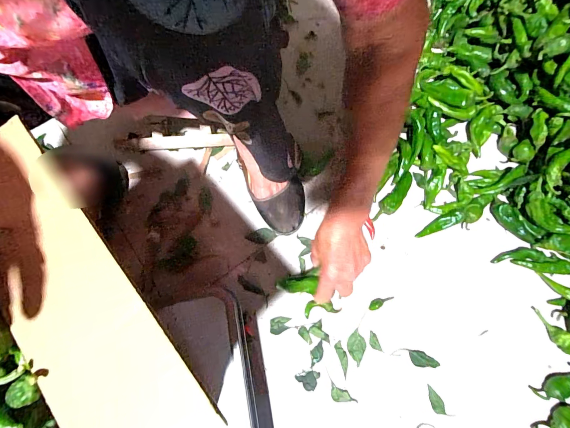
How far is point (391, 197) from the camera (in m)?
0.524
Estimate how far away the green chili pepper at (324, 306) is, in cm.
49.7
